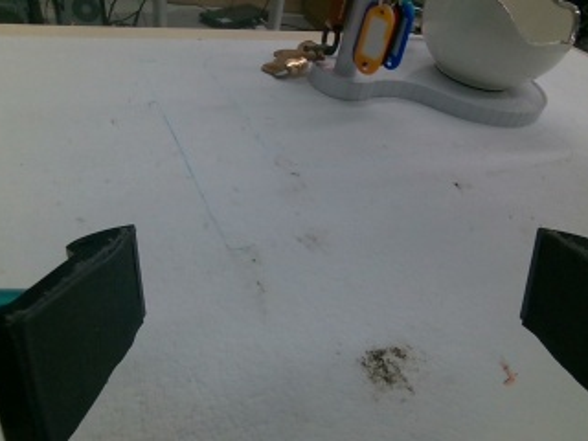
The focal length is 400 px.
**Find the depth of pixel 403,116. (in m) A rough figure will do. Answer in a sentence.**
From the viewpoint of this photo, pixel 403,116 is 0.34 m away.

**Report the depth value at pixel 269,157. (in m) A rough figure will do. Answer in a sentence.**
Pixel 269,157 sits 0.26 m from the camera.

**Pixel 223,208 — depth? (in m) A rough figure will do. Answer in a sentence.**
Pixel 223,208 has a depth from the camera of 0.22 m.

